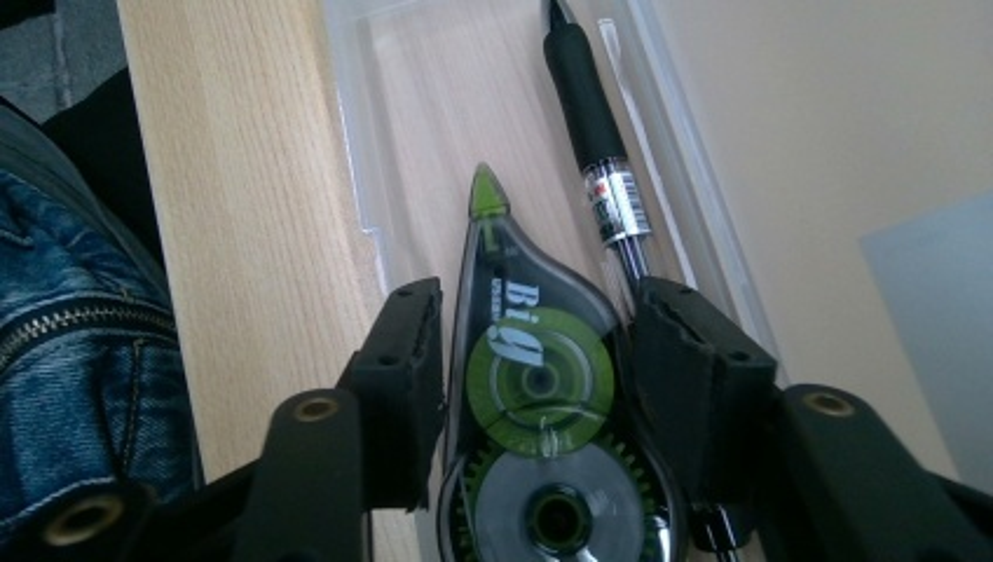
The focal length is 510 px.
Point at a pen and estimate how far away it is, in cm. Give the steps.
Location: (593, 134)
Edges: (574, 153), (618, 138)
Span in pixels = √((618 - 574)² + (153 - 138)²) = 46 px
Real span ≈ 1.1 cm
Depth = focal length · real span / span in pixels = 510 · 1.1 / 46 = 12.2 cm
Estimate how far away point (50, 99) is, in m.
0.990
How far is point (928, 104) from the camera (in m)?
0.124
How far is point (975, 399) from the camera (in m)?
0.110
